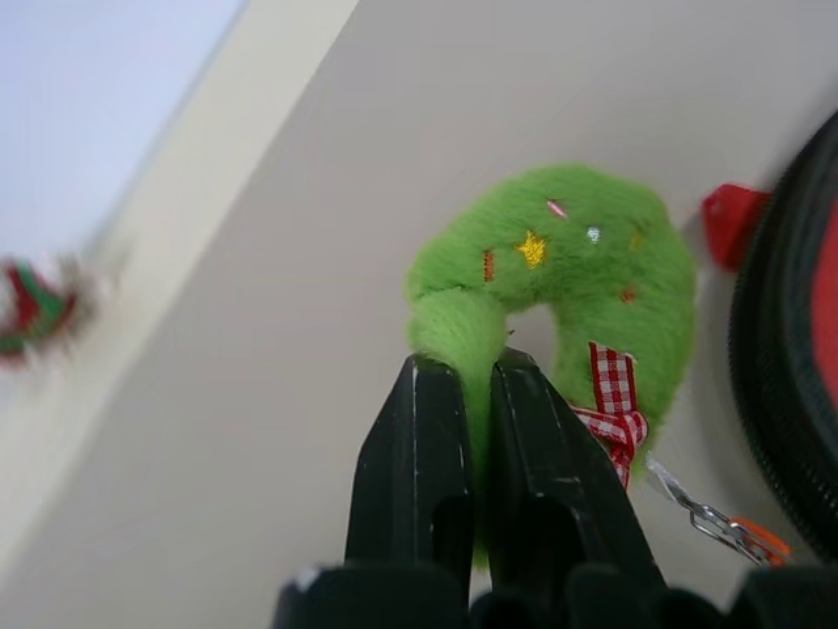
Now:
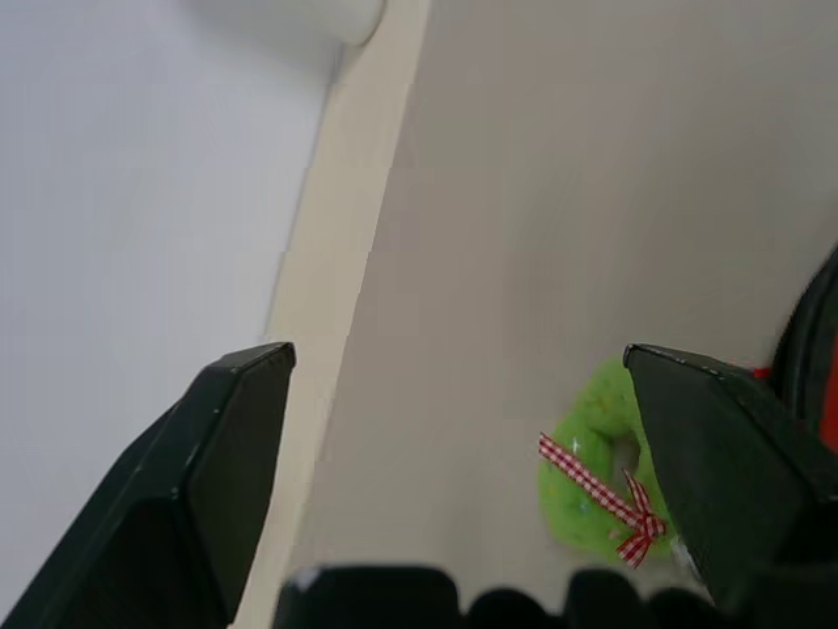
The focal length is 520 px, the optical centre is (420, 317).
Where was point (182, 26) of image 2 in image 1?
out of view
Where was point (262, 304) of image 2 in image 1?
[159, 119]
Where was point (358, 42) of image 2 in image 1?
out of view
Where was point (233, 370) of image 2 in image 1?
on the gripper
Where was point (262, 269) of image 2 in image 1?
[171, 78]
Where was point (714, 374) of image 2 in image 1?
on the gripper
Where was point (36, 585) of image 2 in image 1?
on the gripper
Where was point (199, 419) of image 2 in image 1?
on the gripper
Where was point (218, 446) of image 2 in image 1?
on the gripper
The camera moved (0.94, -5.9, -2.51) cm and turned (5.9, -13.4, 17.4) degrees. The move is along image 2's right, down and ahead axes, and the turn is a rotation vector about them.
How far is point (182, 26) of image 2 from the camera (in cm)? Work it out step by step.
In image 1: out of view, so can't triangulate
Estimated depth ≈ 53.1 cm
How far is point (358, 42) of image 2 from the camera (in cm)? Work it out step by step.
In image 1: out of view, so can't triangulate
Estimated depth ≈ 59.2 cm
